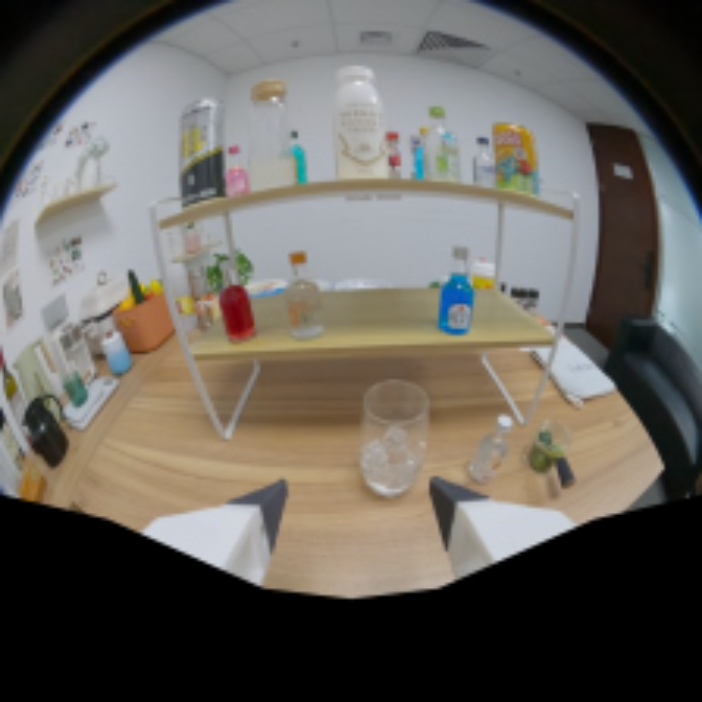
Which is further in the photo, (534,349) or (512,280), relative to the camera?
(512,280)

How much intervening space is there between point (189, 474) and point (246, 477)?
94mm

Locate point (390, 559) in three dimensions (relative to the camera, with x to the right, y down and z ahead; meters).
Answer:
(0.041, 0.217, 0.225)

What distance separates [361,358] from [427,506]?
1.122 ft

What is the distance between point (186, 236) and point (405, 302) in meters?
1.376

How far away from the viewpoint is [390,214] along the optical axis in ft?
6.000

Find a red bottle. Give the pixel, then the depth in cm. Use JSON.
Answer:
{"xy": [236, 305], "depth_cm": 29.4}

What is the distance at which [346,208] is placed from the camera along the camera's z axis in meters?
1.810

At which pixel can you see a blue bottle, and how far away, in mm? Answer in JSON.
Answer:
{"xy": [455, 296], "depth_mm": 280}

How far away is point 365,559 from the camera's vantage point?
0.227 m

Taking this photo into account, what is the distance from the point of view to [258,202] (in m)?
0.217

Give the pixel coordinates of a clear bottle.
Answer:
(305, 299)

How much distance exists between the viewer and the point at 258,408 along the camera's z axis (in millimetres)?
448

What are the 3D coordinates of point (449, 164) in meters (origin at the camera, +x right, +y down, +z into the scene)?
(0.097, -0.186, 0.209)

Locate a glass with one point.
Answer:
(393,437)

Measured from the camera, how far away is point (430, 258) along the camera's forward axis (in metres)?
1.995

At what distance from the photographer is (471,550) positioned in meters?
0.069

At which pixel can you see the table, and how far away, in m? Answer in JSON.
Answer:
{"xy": [173, 440], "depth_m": 0.375}

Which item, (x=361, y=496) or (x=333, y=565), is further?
(x=361, y=496)

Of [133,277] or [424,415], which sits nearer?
[424,415]

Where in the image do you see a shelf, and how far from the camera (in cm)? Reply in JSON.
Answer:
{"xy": [377, 321], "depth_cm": 34.6}

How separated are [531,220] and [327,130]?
1801 mm

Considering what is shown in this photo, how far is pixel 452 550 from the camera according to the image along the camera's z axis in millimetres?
89
